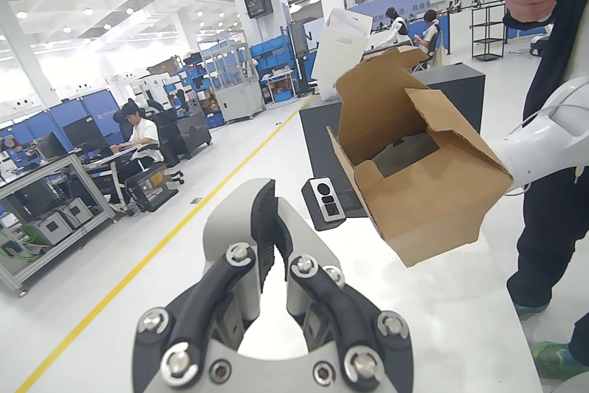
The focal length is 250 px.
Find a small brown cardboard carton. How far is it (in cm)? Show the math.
Location: (429, 209)
Opposite edges: (360, 199), (461, 114)
Span in the image = √((461 − 360)² + (199 − 114)²) = 132 px
True span ≈ 8.2 cm
Distance = focal length × true span ÷ span in the image = 250 × 8.2 ÷ 132 = 15.5 cm
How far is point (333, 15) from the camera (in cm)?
109.5
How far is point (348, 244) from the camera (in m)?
0.639
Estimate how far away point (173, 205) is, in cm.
286.5
